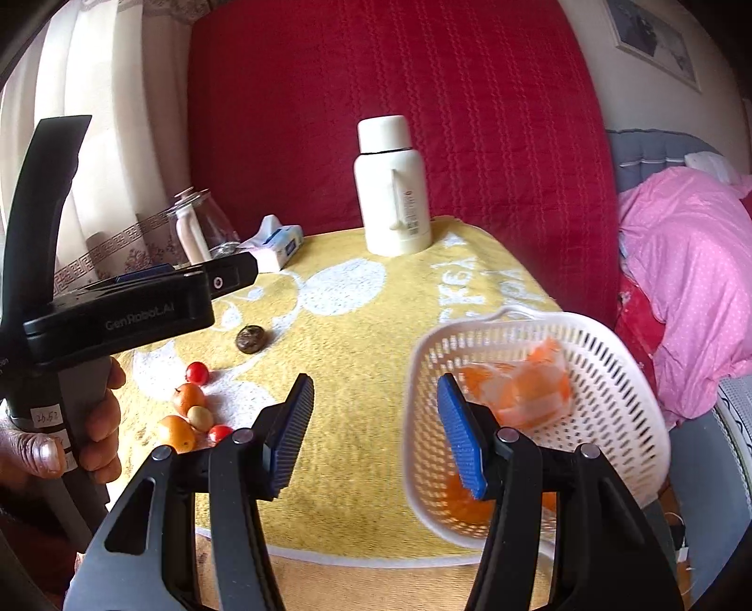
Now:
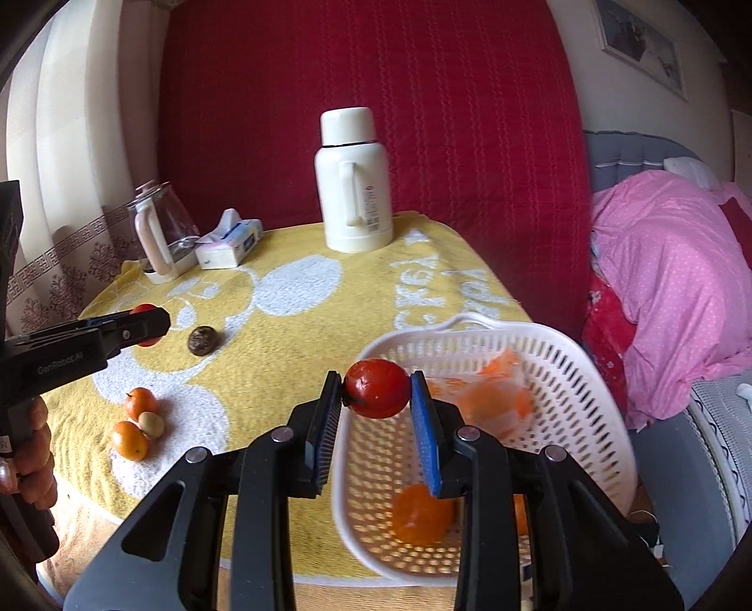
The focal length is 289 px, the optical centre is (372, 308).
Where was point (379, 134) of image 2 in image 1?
[412, 141]
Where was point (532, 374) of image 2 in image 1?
[572, 362]
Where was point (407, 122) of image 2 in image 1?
[436, 129]
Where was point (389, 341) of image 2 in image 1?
[441, 331]
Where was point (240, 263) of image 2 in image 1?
[283, 267]
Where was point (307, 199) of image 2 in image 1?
[342, 205]
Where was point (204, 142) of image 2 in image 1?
[236, 152]
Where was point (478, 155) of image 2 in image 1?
[506, 159]
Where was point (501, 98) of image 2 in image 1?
[525, 101]
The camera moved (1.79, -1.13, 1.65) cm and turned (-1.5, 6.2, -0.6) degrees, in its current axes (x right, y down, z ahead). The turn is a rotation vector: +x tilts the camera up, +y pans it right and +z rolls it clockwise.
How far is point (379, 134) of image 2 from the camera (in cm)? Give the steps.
Match in image 1: (412, 141)
Lens distortion: too large to triangulate
Depth ≈ 85.8 cm
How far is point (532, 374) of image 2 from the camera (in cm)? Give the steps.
Match in image 1: (572, 362)
Lens distortion: too large to triangulate
Depth ≈ 20.3 cm
